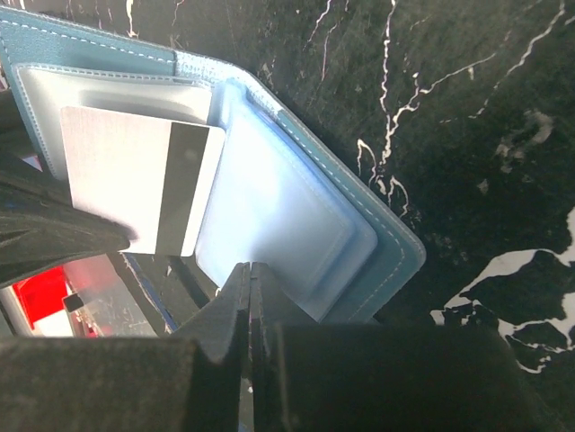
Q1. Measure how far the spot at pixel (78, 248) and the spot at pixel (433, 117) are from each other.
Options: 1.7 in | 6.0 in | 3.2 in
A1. 6.0 in

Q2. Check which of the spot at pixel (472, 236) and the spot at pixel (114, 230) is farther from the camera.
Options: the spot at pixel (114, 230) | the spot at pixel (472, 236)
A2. the spot at pixel (114, 230)

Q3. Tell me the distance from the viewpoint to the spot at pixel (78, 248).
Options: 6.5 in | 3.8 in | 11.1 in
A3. 6.5 in

